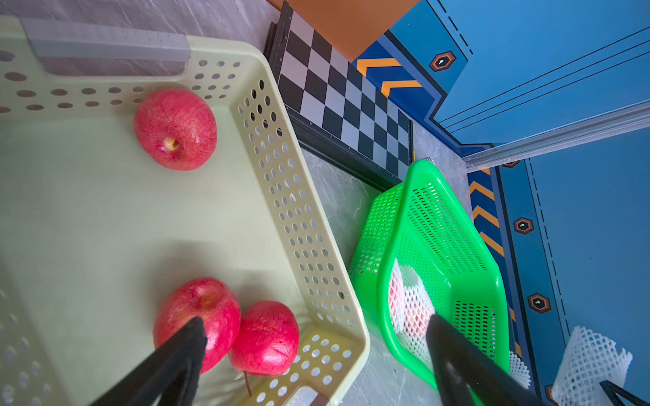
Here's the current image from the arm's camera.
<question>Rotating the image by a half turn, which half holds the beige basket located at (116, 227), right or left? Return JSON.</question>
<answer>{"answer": "right"}</answer>
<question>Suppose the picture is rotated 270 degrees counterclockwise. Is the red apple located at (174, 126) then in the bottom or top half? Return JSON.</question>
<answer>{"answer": "top"}</answer>
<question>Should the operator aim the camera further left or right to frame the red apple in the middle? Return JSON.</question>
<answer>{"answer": "left"}</answer>
